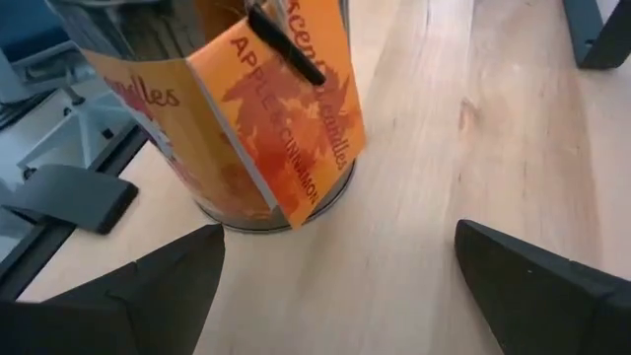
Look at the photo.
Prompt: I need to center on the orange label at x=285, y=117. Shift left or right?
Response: left

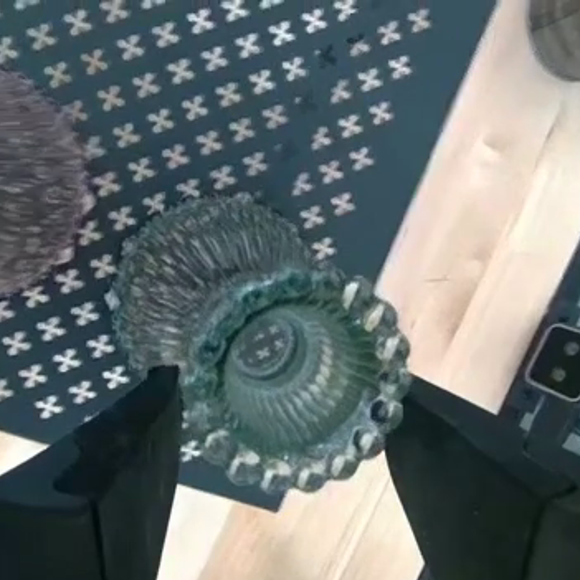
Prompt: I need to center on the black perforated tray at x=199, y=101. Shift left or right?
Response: left

